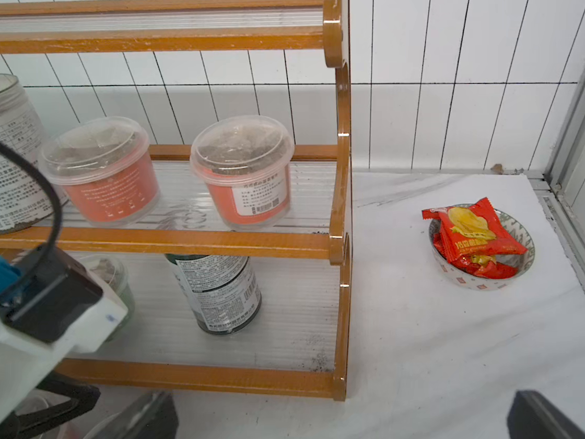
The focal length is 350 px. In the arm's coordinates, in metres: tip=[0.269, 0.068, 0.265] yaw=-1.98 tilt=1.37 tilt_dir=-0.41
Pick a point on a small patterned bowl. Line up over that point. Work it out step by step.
Small patterned bowl: at (521, 262)
Going straight down, the gripper lands: below the image
Offset right in the image ≈ 0.194 m
Offset up in the image ≈ 0.236 m
Image right, in the arm's axes = (cos(yaw), sin(yaw)) = (cos(-1.98), sin(-1.98)) = (-0.398, -0.917)
Image up, in the arm's axes = (-sin(yaw), cos(yaw)) = (0.917, -0.398)
Move = offset right · image right + offset up · image up = 0.194 · (-0.398, -0.917) + 0.236 · (0.917, -0.398) = (0.139, -0.272) m
Target = tip + move = (0.269, 0.068) + (0.139, -0.272) = (0.408, -0.204) m
Length of the move = √(0.139² + (-0.272)²) = 0.305 m
Lined up to begin with (within 0.02 m)? 0.305 ≥ 0.02, so no
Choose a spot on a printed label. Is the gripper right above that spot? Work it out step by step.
Printed label: at (259, 197)
Going straight down, the gripper lands: below the image
Offset right in the image ≈ -0.068 m
Offset up in the image ≈ 0.174 m
Image right, in the arm's axes = (cos(yaw), sin(yaw)) = (cos(-1.98), sin(-1.98)) = (-0.398, -0.917)
Image up, in the arm's axes = (-sin(yaw), cos(yaw)) = (0.917, -0.398)
Move = offset right · image right + offset up · image up = -0.068 · (-0.398, -0.917) + 0.174 · (0.917, -0.398) = (0.187, -0.007) m
Target = tip + move = (0.269, 0.068) + (0.187, -0.007) = (0.456, 0.061) m
Length of the move = √(0.187² + (-0.007)²) = 0.187 m
Lined up (within 0.02 m)? 0.187 ≥ 0.02, so no
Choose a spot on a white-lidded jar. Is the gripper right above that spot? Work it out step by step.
White-lidded jar: at (242, 149)
Going straight down, the gripper lands: below the image
Offset right in the image ≈ -0.079 m
Offset up in the image ≈ 0.192 m
Image right, in the arm's axes = (cos(yaw), sin(yaw)) = (cos(-1.98), sin(-1.98)) = (-0.398, -0.917)
Image up, in the arm's axes = (-sin(yaw), cos(yaw)) = (0.917, -0.398)
Move = offset right · image right + offset up · image up = -0.079 · (-0.398, -0.917) + 0.192 · (0.917, -0.398) = (0.208, -0.004) m
Target = tip + move = (0.269, 0.068) + (0.208, -0.004) = (0.477, 0.064) m
Length of the move = √(0.208² + (-0.004)²) = 0.208 m
Lined up (within 0.02 m)? 0.208 ≥ 0.02, so no
